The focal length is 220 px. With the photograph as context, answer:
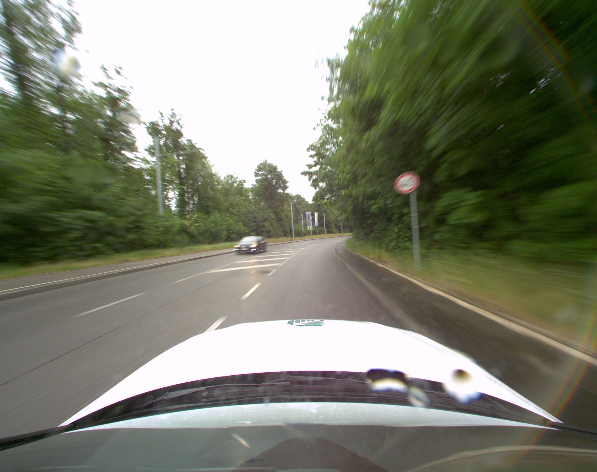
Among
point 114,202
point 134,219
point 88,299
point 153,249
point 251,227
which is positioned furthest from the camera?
point 251,227

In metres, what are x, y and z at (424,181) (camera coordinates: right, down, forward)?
(4.28, -1.85, 7.84)

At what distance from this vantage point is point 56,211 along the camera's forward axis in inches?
457

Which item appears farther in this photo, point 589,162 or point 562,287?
point 589,162

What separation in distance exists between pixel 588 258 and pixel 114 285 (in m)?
11.1

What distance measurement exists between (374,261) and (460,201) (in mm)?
5101

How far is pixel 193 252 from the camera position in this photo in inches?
755

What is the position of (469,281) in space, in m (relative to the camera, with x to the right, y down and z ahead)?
(3.12, 0.87, 4.17)

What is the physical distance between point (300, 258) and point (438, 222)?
8418 millimetres

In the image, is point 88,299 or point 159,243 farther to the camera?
point 159,243

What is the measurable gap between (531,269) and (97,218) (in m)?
18.2

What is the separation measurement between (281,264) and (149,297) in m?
6.47

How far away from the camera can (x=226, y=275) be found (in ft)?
27.7

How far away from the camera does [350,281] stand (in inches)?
286

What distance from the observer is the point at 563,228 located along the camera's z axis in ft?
15.8

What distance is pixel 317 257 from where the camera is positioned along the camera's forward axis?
48.9ft

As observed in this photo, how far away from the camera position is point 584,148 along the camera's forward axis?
135 inches

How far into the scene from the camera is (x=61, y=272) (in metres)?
9.38

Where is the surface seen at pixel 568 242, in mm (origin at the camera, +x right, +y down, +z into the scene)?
(4844, 142, 4070)

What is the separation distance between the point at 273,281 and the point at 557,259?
21.8ft

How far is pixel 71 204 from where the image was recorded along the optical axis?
1315 centimetres

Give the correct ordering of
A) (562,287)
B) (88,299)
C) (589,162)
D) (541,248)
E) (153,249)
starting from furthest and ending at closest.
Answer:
(153,249), (88,299), (541,248), (589,162), (562,287)

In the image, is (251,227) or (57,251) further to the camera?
(251,227)
